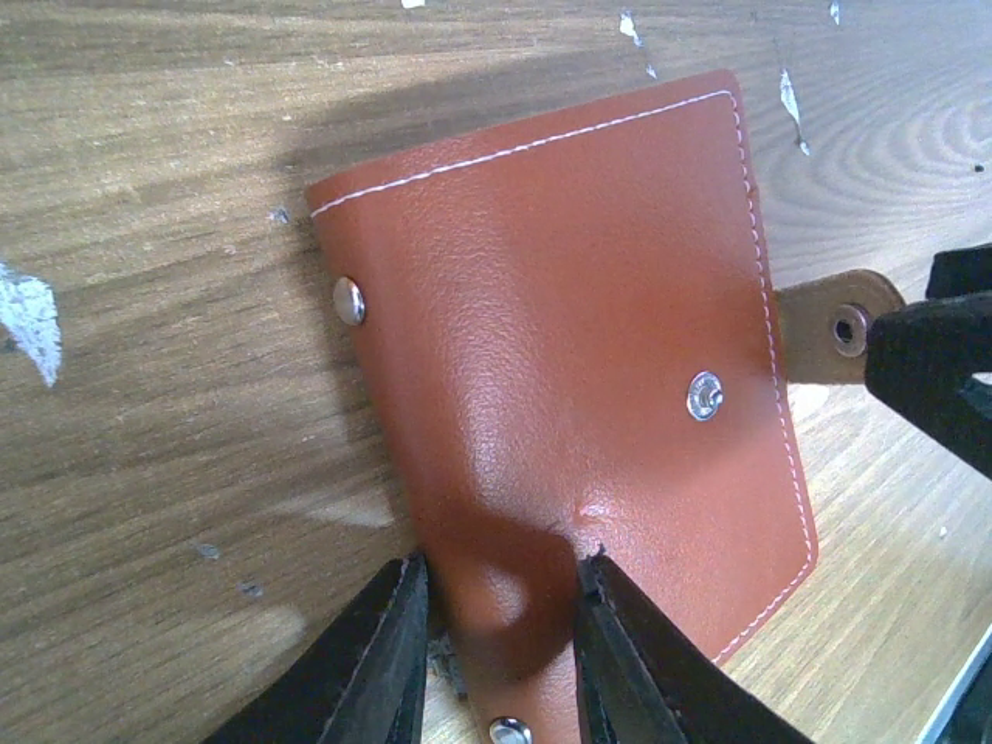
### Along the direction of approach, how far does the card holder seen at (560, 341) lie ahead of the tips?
0.014 m

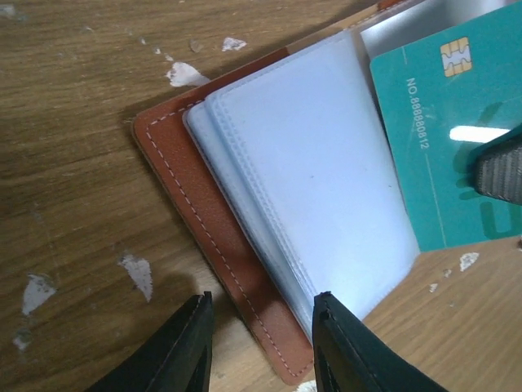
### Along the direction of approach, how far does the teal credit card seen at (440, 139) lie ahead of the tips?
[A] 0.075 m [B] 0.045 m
[B] 0.045 m

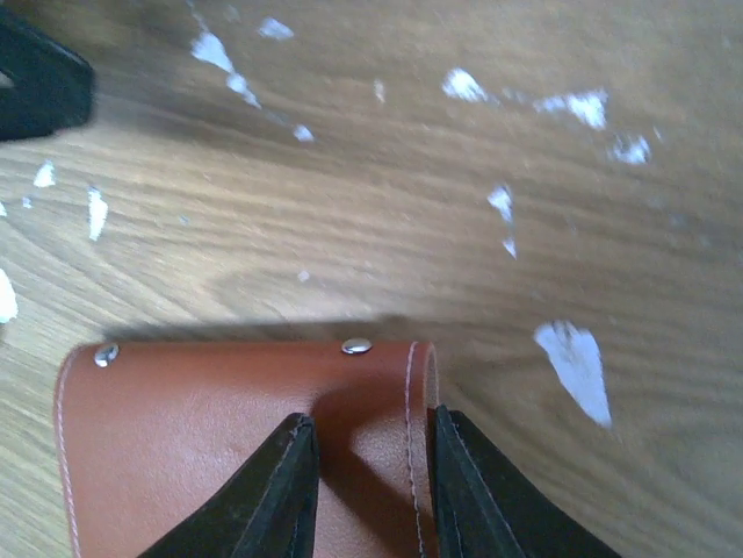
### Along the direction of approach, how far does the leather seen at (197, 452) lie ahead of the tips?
0.007 m

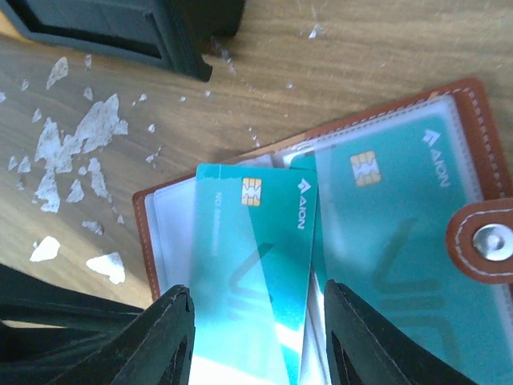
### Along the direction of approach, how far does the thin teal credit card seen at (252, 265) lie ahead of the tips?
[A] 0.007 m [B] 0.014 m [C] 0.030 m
[C] 0.030 m

